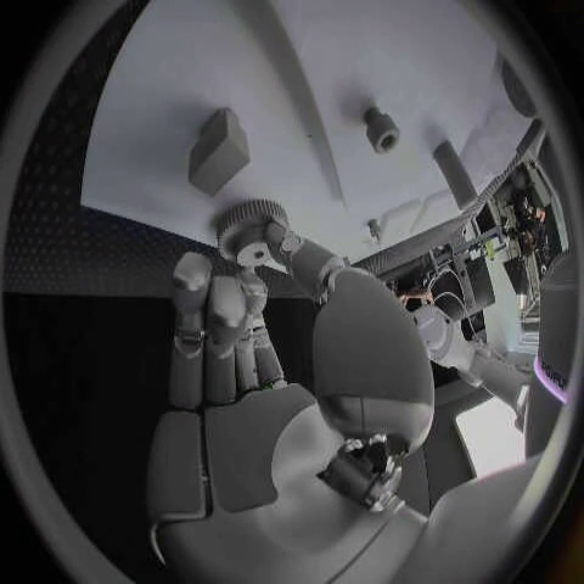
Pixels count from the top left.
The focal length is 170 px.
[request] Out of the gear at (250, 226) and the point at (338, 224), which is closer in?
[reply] The gear at (250, 226)
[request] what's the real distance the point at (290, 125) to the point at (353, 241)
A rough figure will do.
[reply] Around 7 inches
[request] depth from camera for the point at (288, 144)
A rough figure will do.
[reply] Around 3 inches
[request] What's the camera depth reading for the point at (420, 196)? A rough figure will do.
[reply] Around 6 inches
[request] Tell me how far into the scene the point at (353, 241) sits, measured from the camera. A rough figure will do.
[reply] Around 9 inches
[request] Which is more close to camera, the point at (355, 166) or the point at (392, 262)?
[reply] The point at (355, 166)
